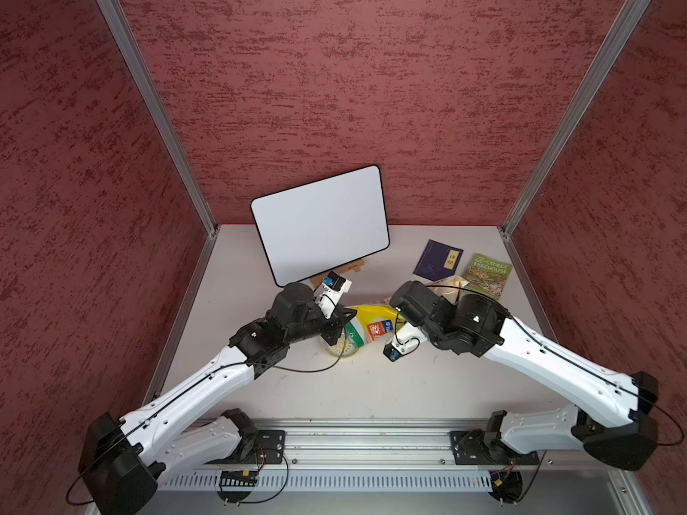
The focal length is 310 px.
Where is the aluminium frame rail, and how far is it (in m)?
(313, 436), 0.779 m
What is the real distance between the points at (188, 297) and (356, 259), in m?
0.598
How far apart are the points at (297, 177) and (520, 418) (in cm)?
92.1
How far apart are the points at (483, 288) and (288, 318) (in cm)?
72.1
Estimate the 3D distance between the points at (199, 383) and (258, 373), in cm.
9.5
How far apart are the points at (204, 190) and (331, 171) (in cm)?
47.7
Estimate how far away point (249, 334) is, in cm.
54.7
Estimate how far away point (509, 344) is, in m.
0.435
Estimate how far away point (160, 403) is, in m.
0.440
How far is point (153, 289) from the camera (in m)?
0.907
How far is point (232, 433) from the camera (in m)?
0.618
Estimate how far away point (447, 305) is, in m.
0.516
